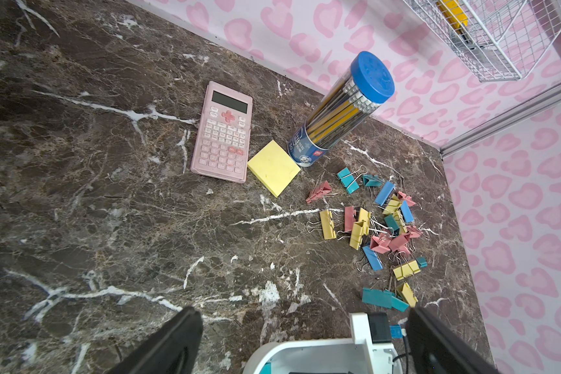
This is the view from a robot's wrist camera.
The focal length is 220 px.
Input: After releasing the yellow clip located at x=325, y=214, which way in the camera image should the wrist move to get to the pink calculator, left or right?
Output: left
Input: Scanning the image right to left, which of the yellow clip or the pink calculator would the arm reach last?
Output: the pink calculator
